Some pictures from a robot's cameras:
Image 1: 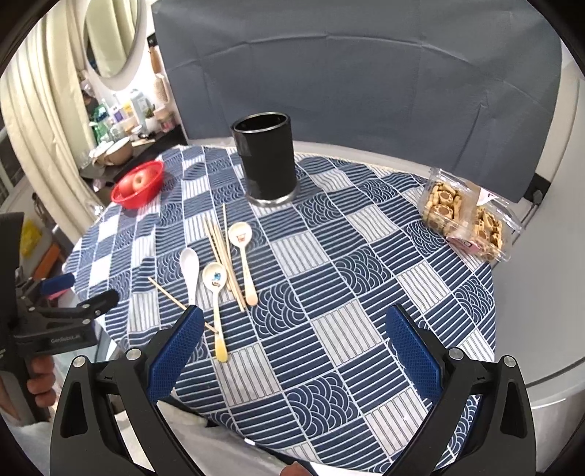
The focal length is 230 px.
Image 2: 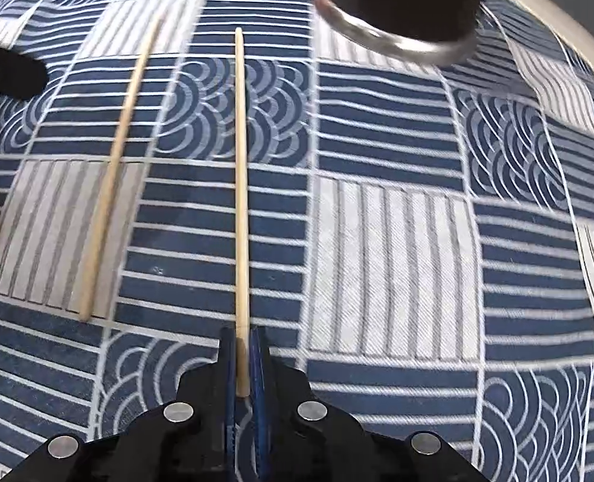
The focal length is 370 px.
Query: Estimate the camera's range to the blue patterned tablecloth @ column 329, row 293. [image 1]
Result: Roughly 0.318 m.
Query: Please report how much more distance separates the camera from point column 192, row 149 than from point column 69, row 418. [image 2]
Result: Close to 0.049 m.
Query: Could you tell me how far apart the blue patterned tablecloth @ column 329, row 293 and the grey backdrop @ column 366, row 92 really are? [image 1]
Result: Close to 0.449 m.
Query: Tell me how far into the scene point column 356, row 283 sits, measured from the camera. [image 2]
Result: It's 0.140 m away.
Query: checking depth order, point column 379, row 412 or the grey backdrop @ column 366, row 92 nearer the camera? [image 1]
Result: It looks like point column 379, row 412 is nearer.
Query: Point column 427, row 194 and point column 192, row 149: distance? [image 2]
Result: Approximately 0.107 m.
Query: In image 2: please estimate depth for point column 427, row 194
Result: About 0.158 m.
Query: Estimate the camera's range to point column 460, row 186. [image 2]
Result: 0.162 m from the camera.
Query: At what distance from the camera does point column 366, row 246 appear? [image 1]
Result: It's about 0.362 m away.
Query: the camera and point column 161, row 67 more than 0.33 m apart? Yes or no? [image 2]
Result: no
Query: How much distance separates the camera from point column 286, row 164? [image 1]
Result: I'd say 0.403 m.
